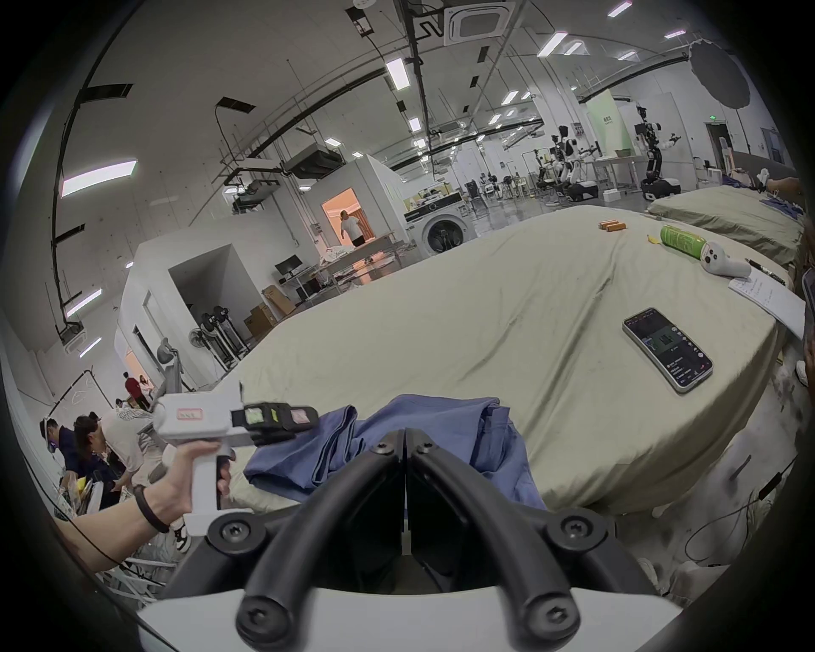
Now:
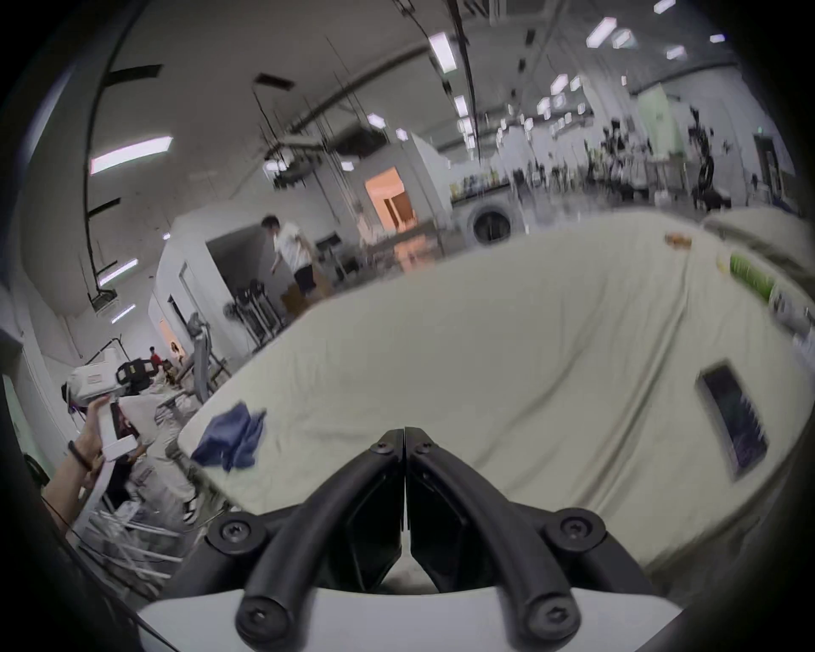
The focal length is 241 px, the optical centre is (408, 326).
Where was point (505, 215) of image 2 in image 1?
[457, 224]
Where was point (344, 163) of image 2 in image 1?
[301, 186]
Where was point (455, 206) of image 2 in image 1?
[409, 220]
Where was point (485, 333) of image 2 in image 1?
[435, 321]
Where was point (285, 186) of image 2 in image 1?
[244, 210]
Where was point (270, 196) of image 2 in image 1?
[230, 221]
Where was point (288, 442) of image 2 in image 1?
hidden
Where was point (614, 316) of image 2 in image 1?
[546, 292]
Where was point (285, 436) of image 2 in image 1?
hidden
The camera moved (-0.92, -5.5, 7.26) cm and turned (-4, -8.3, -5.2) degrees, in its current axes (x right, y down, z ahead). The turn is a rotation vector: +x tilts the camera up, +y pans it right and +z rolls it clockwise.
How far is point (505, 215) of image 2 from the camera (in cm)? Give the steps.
In image 1: (457, 224)
Lens distortion: too large to triangulate
Depth by eye ≈ 195.8 cm
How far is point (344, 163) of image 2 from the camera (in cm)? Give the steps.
In image 1: (301, 186)
Lens distortion: too large to triangulate
Depth by eye ≈ 632.7 cm
